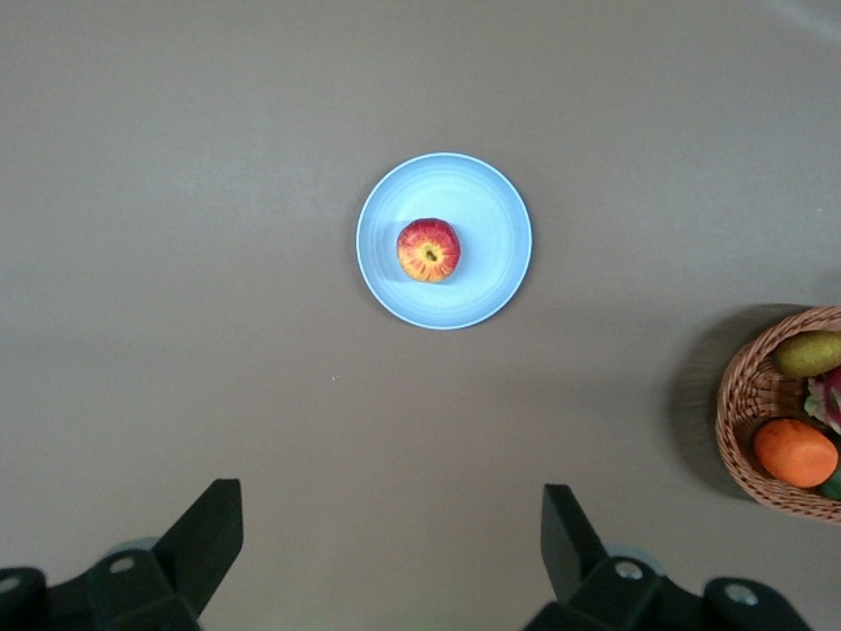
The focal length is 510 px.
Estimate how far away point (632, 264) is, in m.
0.599
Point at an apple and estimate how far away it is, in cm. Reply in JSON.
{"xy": [427, 242], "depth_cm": 53.7}
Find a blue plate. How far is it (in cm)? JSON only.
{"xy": [456, 189], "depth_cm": 58.4}
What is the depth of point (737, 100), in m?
0.567
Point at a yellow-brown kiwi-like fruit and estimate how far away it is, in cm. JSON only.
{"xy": [810, 354], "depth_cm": 54.5}
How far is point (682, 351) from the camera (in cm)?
61.3
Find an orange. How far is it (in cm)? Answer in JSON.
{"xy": [790, 447], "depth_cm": 55.3}
